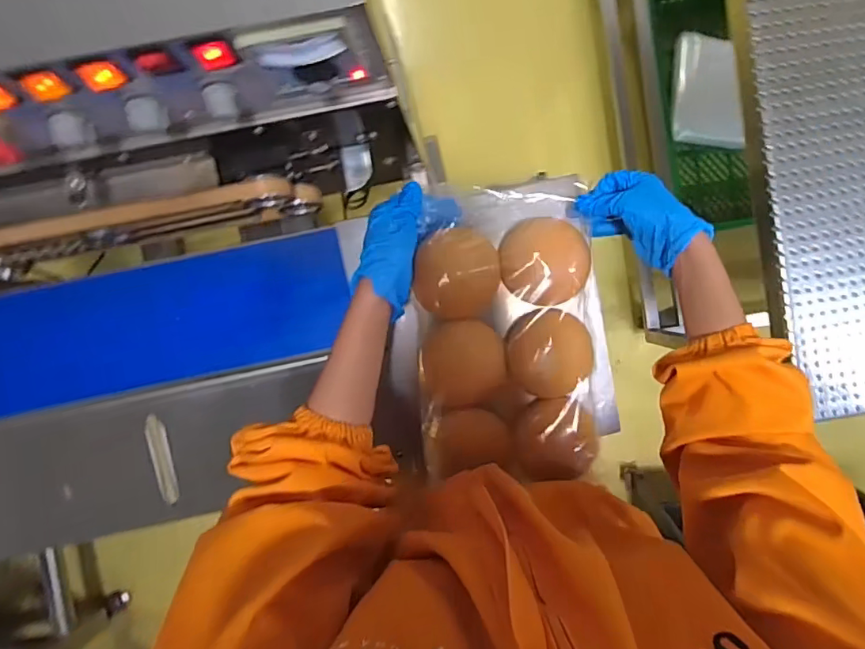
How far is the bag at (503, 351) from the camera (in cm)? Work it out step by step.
Edge pixels: (509, 188), (524, 480)
Real size ≈ 33.0 cm
Apparent size = √((524 − 509)² + (480 − 188)²) = 292 px
Focal length ≈ 510 px
Distance from the camera = focal length × real size ÷ apparent size = 510 × 33.0 ÷ 292 = 57.6 cm
